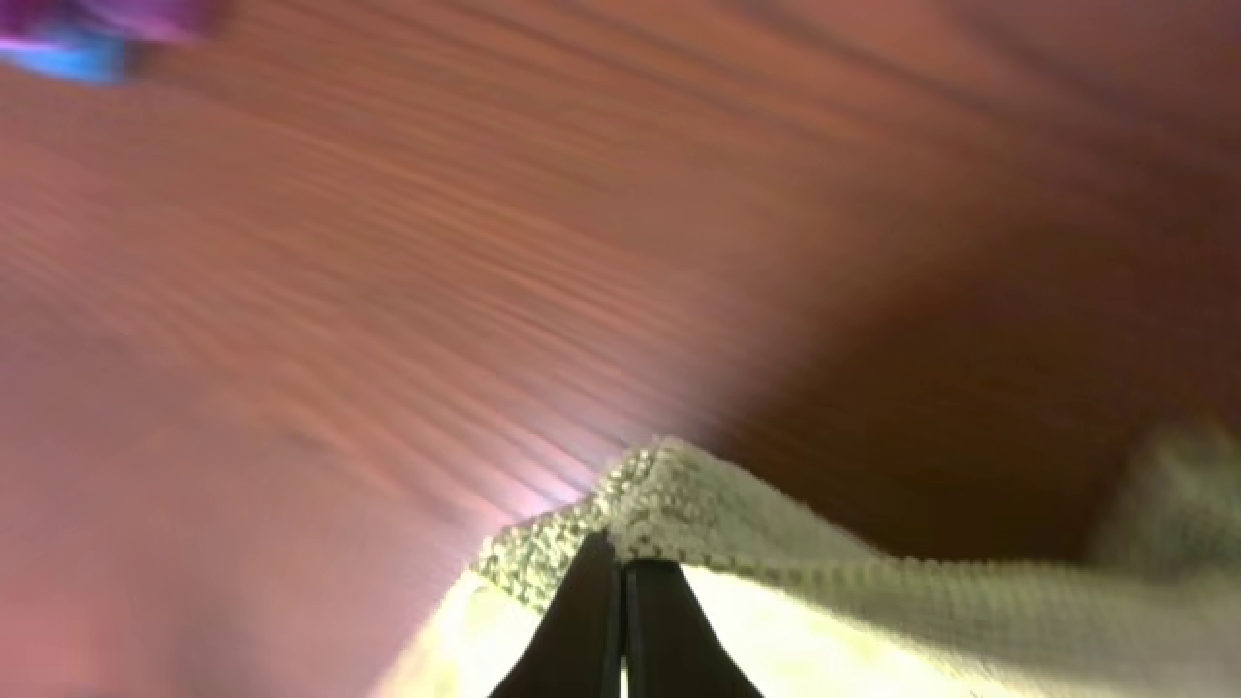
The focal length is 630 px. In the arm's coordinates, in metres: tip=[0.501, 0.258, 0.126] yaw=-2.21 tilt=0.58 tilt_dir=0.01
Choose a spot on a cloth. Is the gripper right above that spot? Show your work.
Cloth: pixel (1092, 621)
Where the gripper would land: (756, 455)
Error right in the picture ≈ 0.095 m
Error up in the picture ≈ -0.041 m
Picture right, in the arm's axes = (cos(yaw), sin(yaw)) = (cos(-2.21), sin(-2.21)) = (-0.597, -0.803)
Picture up, in the arm's axes = (-sin(yaw), cos(yaw)) = (0.803, -0.597)
Move = error right · picture right + error up · picture up = 0.095 · (-0.597, -0.803) + (-0.041) · (0.803, -0.597) = (-0.090, -0.052) m
New position = tip + move = (0.501, 0.258) + (-0.090, -0.052) = (0.411, 0.206) m
Distance to move = √((-0.090)² + (-0.052)²) = 0.104 m
Lined up (within 0.02 m)? 0.104 ≥ 0.02, so no
